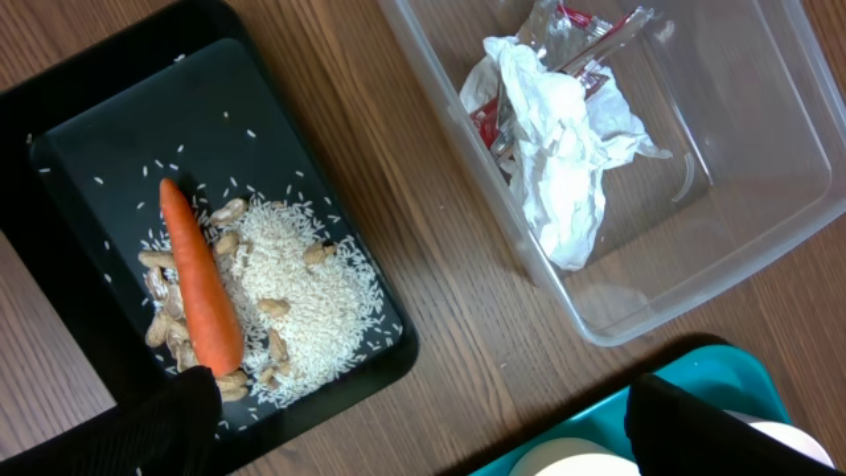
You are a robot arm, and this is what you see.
The way the black tray at (101, 118) must go, vertically in the frame, to land at the carrot is down.
Direction to move the gripper sideways, away from the black tray at (101, 118): right.
With respect to the carrot, the fingertips show up on the right side of the frame.
